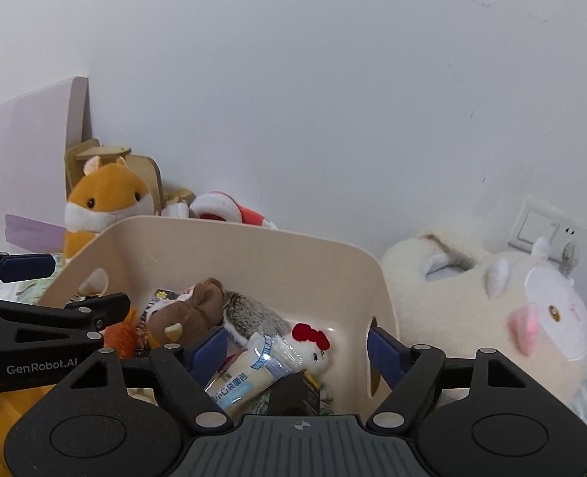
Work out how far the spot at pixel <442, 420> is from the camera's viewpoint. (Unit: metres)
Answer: It's roughly 0.050 metres from the lens.
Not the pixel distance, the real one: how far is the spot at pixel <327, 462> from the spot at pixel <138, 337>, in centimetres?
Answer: Looks like 28.3 centimetres.
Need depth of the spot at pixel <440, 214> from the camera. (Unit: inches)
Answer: 16.4 inches, roughly.
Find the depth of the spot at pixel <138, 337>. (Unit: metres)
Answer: About 0.265 metres from the camera.
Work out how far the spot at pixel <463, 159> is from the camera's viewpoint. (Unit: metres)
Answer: Roughly 0.367 metres.
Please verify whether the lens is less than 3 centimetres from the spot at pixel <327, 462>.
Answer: no
